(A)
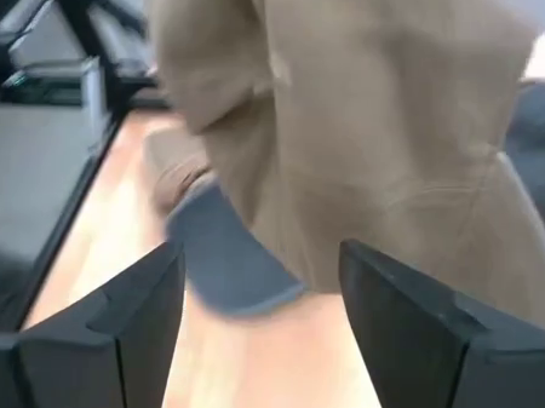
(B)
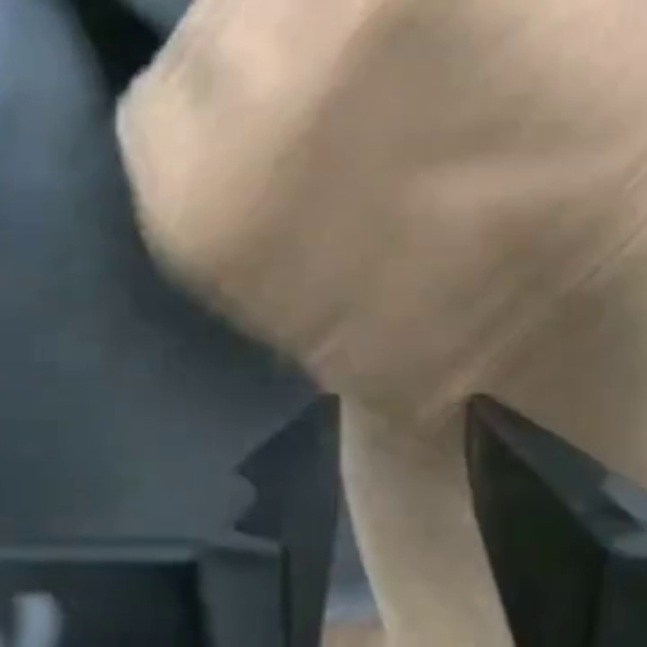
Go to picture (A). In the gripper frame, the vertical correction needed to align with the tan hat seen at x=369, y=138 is 3cm up.
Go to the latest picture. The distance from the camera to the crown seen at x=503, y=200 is 10cm.
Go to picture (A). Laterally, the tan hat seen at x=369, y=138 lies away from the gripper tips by 3cm right.
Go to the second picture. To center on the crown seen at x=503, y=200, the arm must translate right.
